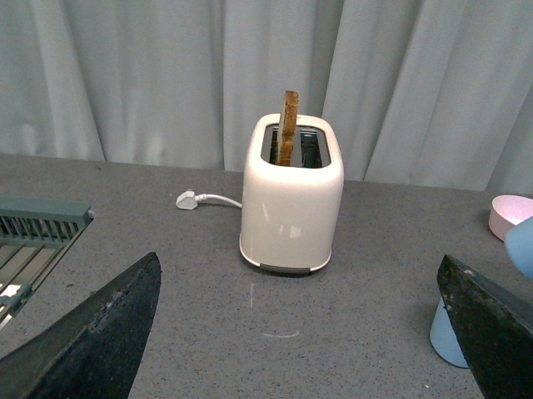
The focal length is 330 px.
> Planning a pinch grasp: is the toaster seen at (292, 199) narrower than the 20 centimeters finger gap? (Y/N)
Y
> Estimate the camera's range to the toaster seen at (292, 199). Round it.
0.40 meters
